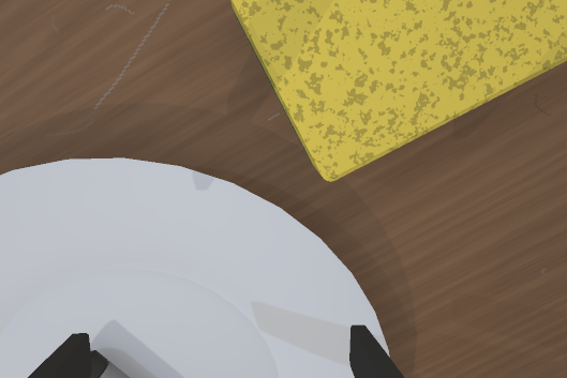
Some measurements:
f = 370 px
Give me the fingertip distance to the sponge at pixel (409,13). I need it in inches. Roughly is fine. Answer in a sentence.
The distance from the fingertips to the sponge at pixel (409,13) is 5 in.
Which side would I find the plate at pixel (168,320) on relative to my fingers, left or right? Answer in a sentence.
Aligning the TCP with the plate at pixel (168,320) requires a shift to the left.
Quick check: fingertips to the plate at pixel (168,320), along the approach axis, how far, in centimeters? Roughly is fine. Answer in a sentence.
In the gripper's forward direction, the gap from the tips to the plate at pixel (168,320) measures 5 cm.
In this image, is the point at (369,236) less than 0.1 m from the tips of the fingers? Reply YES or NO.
YES.
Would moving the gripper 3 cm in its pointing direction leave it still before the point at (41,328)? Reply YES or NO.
YES.
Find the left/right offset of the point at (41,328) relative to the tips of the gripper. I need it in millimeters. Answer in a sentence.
The lateral offset of the point at (41,328) from the gripper fingertips is 86 mm to the left.
